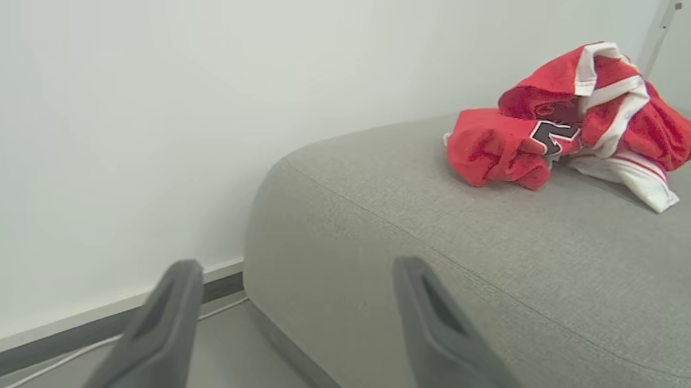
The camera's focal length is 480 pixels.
The estimated depth of the point at (8, 359) from the camera is 62.7 cm.
Depth-wise, of the point at (213, 8) and the point at (627, 105), the nearer is the point at (627, 105).
From the lens, the point at (78, 21) is about 53.8 cm away.
From the lens, the point at (282, 281) is about 61.7 cm away.
From where the picture was taken, the point at (261, 9) is about 69.2 cm away.
